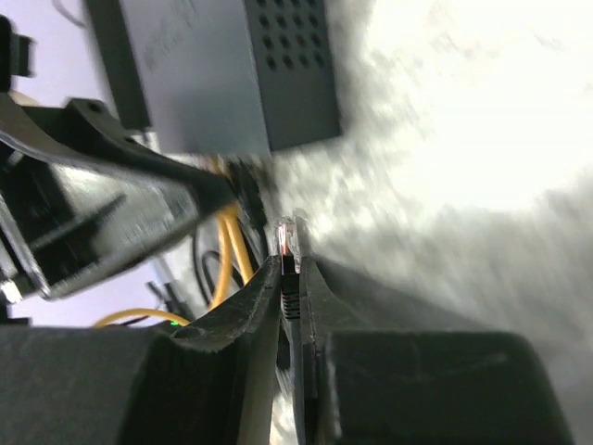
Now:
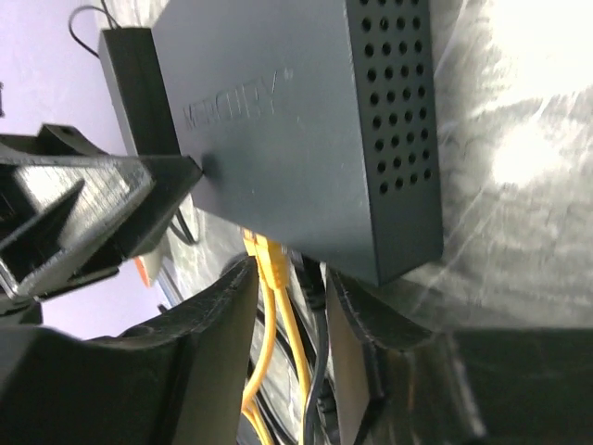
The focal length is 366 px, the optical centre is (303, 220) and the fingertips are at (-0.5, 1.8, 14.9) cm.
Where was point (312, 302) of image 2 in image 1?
[252, 222]
